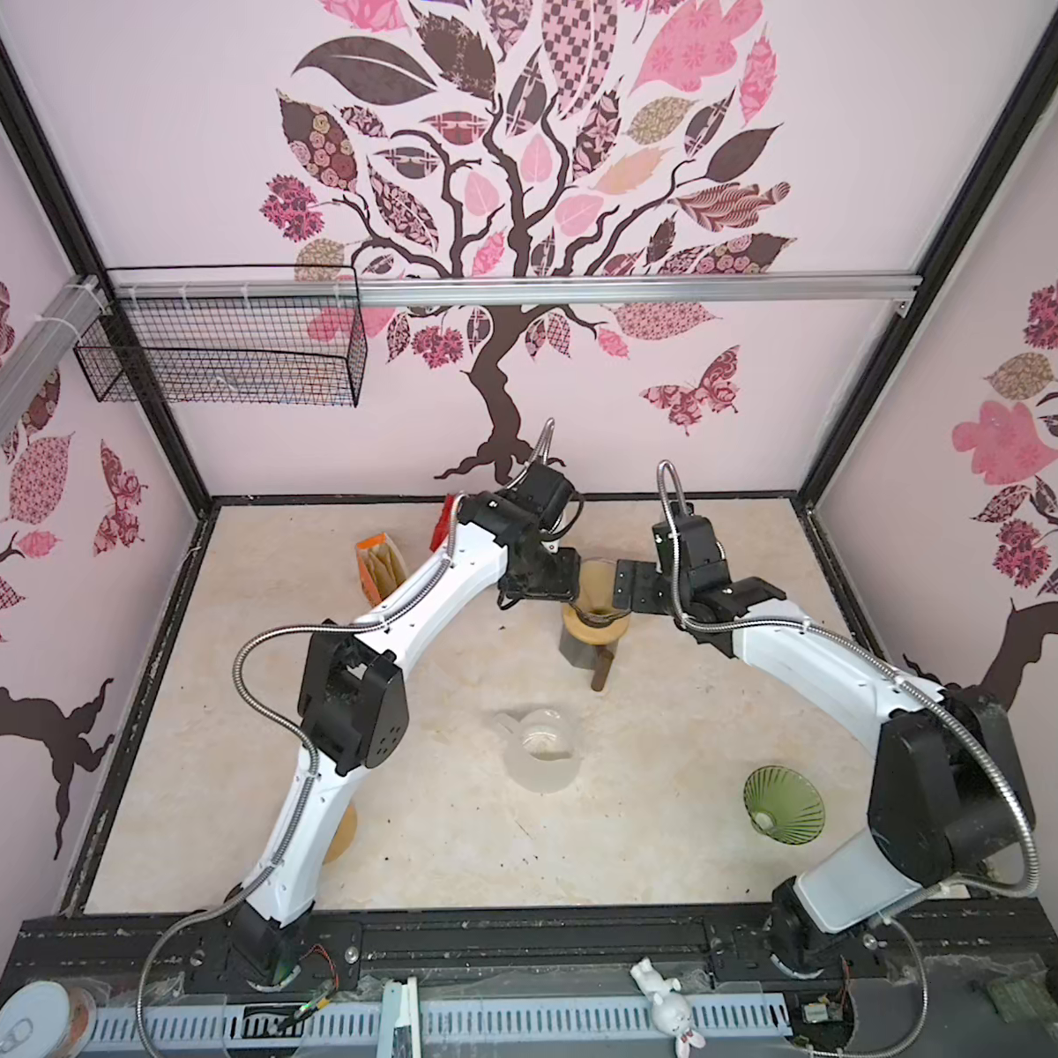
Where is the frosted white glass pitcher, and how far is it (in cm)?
(542, 752), 91.6 cm
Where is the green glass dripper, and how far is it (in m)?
(782, 804), 0.844 m
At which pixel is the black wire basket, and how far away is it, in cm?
(299, 326), 95.4 cm
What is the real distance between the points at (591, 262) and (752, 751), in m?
0.75
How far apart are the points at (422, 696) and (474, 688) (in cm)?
8.0
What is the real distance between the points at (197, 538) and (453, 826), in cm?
74.8
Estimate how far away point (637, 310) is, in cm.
100.2
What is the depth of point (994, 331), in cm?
79.4
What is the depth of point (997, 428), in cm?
83.2
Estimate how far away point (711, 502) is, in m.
1.23
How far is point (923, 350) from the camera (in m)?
0.98
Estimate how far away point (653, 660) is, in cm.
101.0
